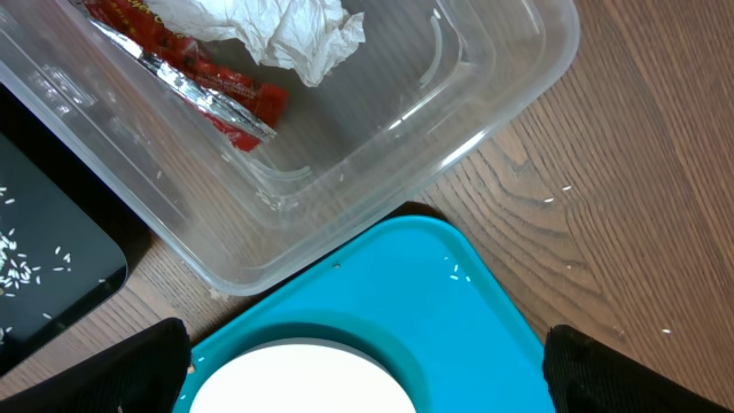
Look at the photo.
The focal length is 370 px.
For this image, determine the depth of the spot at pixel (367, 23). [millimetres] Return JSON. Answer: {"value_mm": 229}
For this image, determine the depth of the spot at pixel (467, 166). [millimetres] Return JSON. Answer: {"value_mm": 261}
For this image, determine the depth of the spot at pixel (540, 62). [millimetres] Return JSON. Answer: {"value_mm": 241}
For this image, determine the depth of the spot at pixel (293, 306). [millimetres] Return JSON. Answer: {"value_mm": 286}
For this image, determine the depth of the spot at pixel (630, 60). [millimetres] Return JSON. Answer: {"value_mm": 242}
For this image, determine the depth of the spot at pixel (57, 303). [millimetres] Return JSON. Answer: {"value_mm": 281}
